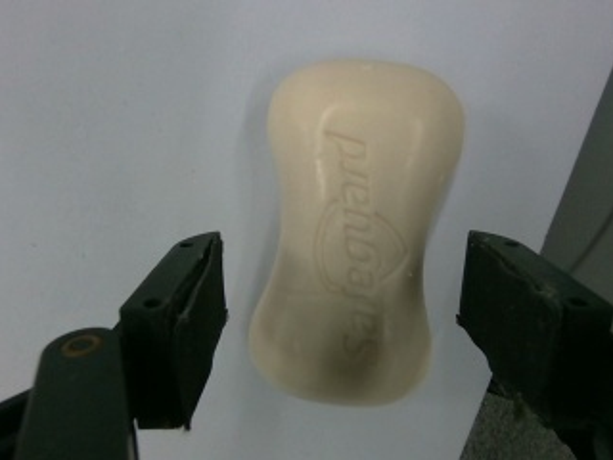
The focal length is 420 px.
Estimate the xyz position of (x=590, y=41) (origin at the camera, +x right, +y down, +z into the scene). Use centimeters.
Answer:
(8.0, -5.3, 11.5)

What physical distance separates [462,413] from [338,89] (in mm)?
111

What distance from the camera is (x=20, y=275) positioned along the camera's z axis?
0.456 feet

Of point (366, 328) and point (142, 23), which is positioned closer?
point (366, 328)

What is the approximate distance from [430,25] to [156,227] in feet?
0.336

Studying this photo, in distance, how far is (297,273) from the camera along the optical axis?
103mm

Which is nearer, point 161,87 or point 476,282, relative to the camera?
point 476,282

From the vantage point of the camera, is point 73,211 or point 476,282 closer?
point 476,282

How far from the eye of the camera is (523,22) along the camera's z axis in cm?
11.6

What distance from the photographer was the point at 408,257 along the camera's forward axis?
0.328 feet

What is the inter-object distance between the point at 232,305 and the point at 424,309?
0.202 ft

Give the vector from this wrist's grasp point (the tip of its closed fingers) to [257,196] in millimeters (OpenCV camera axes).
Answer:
(-26, -18, 16)

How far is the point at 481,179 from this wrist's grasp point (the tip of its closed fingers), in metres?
0.048

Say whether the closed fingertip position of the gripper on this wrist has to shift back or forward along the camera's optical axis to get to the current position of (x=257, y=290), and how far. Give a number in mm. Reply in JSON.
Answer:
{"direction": "forward", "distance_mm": 21}

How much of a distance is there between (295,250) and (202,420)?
0.080 meters

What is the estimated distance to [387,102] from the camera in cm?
9.4

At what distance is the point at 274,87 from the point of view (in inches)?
4.87

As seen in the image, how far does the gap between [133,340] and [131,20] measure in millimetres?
101

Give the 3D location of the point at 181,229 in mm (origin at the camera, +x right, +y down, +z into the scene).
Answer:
(-40, 0, 133)

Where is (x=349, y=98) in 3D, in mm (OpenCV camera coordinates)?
(10, -30, 95)

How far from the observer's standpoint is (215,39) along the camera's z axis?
12.3 cm

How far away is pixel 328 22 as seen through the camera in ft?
0.393

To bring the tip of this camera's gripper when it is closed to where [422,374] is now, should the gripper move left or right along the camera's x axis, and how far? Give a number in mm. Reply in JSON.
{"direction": "right", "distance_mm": 20}

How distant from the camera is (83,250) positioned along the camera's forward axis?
13.6 centimetres
